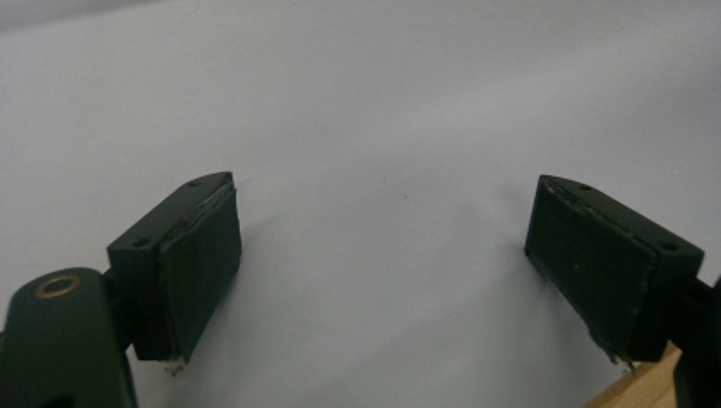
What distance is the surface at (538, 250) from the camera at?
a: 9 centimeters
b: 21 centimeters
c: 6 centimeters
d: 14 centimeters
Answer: a
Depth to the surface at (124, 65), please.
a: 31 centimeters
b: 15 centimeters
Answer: b
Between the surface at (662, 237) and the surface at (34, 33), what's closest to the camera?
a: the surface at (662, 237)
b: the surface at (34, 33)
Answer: a
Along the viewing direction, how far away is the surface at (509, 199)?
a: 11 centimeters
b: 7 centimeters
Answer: a
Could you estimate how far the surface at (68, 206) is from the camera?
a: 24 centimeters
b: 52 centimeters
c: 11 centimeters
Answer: c
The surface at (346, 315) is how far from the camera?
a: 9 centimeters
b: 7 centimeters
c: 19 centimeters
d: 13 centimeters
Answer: a
